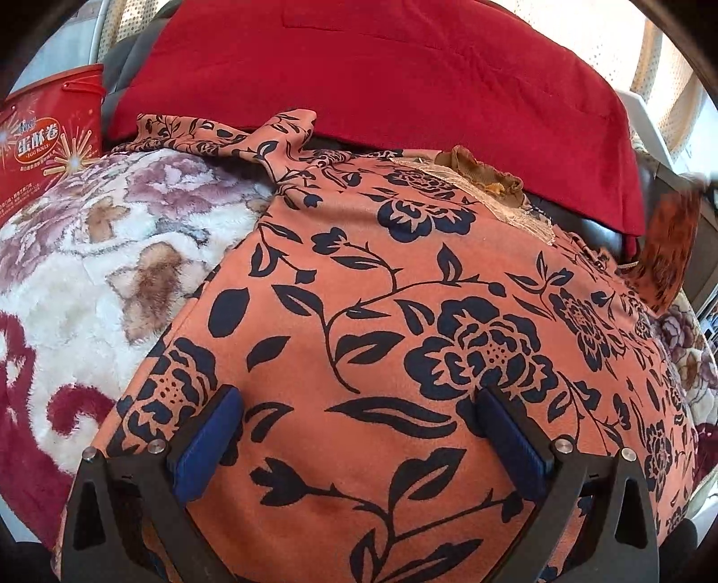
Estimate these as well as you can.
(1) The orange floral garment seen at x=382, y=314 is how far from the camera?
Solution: 12.7 cm.
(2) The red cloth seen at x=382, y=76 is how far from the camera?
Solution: 35.2 cm.
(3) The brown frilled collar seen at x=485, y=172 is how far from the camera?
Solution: 34.7 cm.
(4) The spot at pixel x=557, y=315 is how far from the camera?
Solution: 13.6 cm.
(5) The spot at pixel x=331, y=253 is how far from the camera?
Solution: 15.6 cm.
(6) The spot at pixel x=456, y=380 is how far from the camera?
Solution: 10.6 cm.
